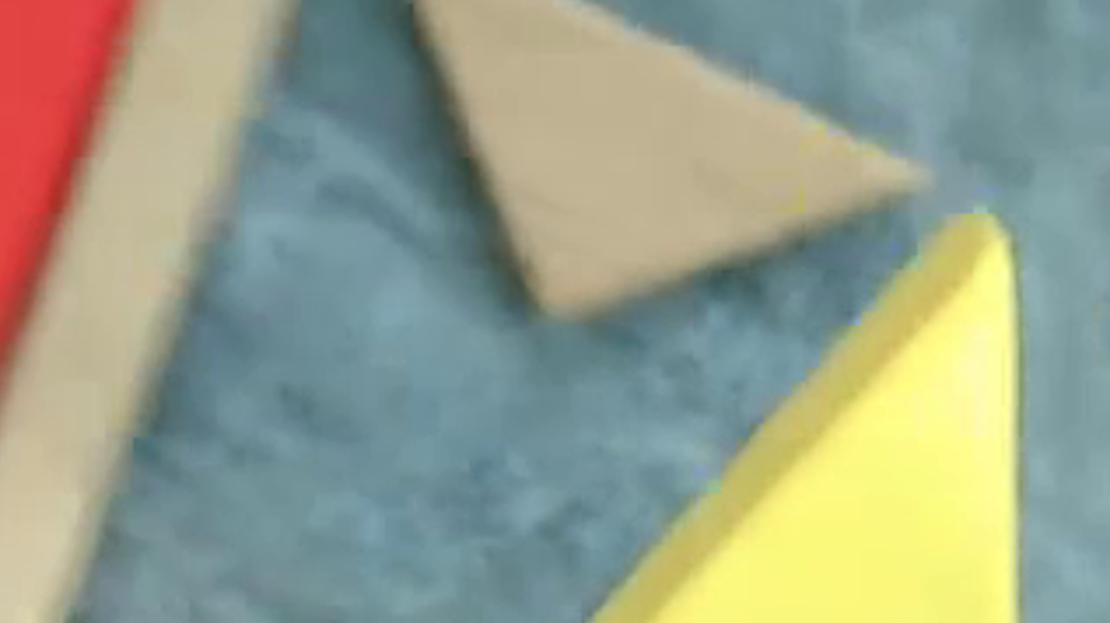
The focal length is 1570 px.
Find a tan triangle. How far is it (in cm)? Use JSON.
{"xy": [614, 145], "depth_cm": 12.3}
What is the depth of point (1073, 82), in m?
0.13
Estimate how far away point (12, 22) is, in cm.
12.2
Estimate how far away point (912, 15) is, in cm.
12.7
